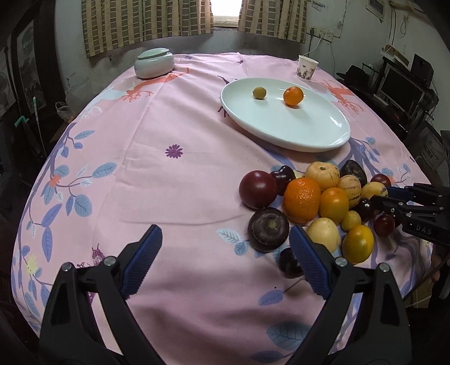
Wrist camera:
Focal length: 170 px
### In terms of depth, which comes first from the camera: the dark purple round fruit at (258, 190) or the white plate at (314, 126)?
the dark purple round fruit

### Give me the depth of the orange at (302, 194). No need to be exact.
approximately 155 millimeters

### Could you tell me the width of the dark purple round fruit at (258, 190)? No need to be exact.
approximately 39 millimeters

